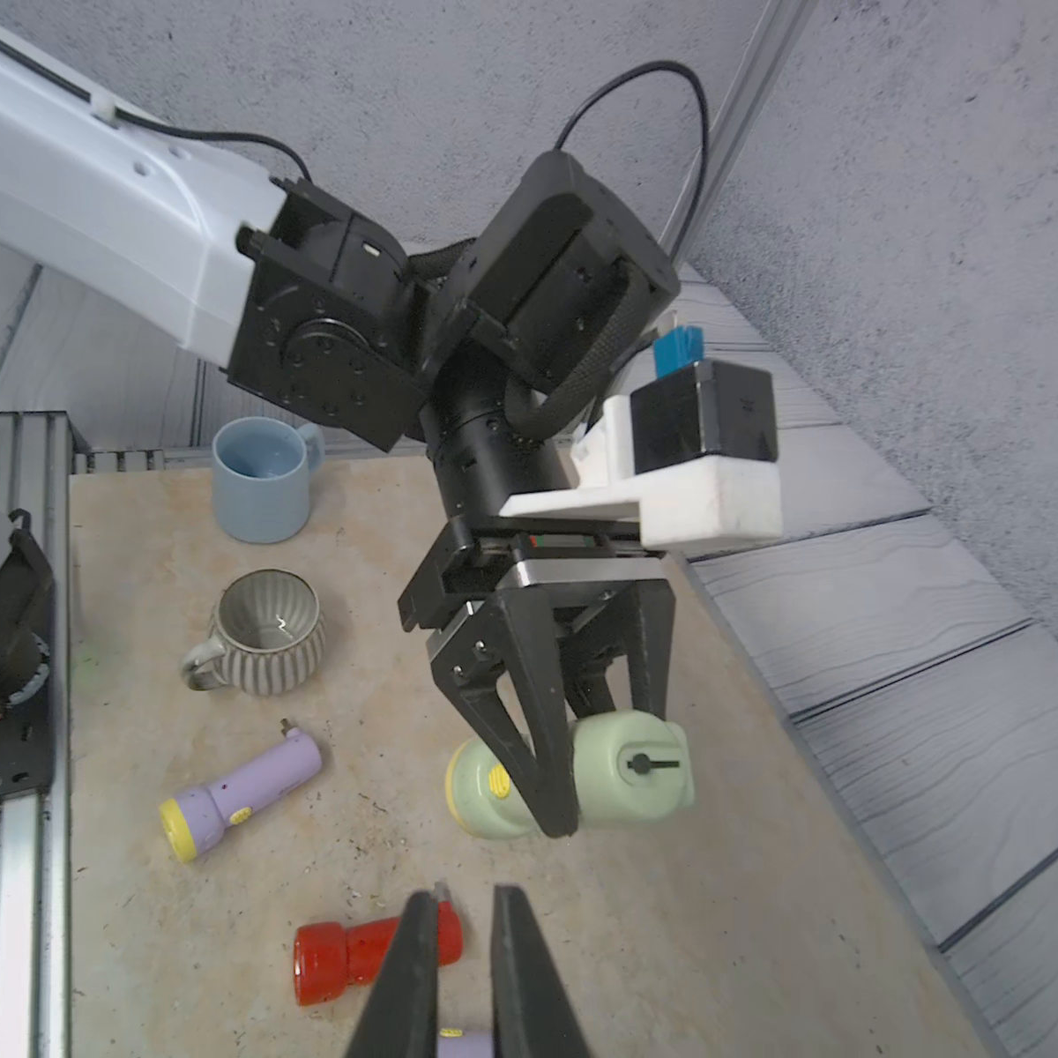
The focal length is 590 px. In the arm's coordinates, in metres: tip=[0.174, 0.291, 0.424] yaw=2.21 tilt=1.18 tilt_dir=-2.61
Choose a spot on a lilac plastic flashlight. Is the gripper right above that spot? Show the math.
Lilac plastic flashlight: pixel (212, 806)
Going straight down, the gripper lands at: (315, 1052)
Gap right in the picture ≈ -0.099 m
Gap up in the picture ≈ 0.131 m
Picture right, in the arm's axes = (cos(yaw), sin(yaw)) = (cos(2.21), sin(2.21)) = (-0.597, 0.803)
Picture up, in the arm's axes = (-sin(yaw), cos(yaw)) = (-0.803, -0.597)
Move = gap right × picture right + gap up × picture up = -0.099 × (-0.597, 0.803) + 0.131 × (-0.803, -0.597) = (-0.046, -0.158) m
Goal = tip + move = (0.174, 0.291) + (-0.046, -0.158) = (0.128, 0.133) m
Length of the move = √((-0.046)² + (-0.158)²) = 0.165 m
Lined up (within 0.02 m)? 0.165 ≥ 0.02, so no
